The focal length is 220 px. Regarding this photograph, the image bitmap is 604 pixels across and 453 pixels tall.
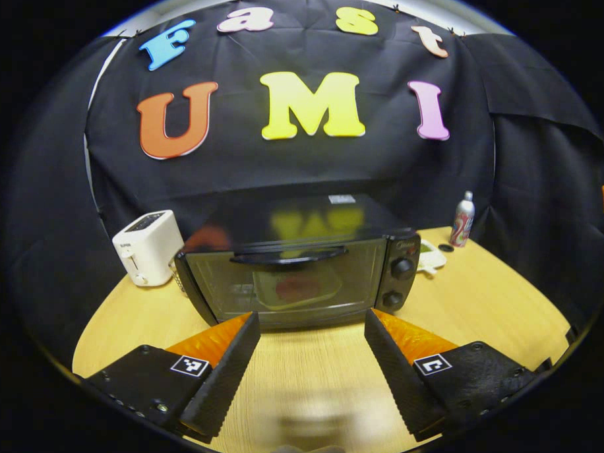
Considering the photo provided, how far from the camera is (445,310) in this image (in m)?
0.290

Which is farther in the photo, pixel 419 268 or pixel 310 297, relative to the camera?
pixel 419 268

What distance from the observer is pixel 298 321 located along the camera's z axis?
292 mm

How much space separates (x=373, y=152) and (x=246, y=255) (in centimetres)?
60.2

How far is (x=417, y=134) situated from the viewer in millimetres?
621

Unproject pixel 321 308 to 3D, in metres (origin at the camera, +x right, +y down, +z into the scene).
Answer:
(0.027, 0.136, 0.285)

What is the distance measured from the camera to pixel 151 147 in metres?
0.540

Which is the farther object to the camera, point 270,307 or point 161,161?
point 161,161

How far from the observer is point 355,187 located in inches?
26.66

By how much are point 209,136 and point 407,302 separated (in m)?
0.737

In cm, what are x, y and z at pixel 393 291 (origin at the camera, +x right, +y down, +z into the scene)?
(13.1, 10.6, 26.9)

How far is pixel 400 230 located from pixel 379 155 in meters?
0.508

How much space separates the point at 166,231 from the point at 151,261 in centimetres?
11.6

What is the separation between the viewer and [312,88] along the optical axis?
555 mm

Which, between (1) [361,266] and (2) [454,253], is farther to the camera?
(2) [454,253]

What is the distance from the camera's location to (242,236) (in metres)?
0.259

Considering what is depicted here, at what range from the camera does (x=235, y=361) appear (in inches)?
3.45

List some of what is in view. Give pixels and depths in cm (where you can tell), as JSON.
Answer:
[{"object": "black electric oven", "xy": [297, 264], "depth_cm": 24.2}, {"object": "wooden table", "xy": [489, 303]}, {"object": "white toaster", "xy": [148, 248], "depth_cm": 37.5}, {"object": "pale tray", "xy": [325, 295], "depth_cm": 27.3}]
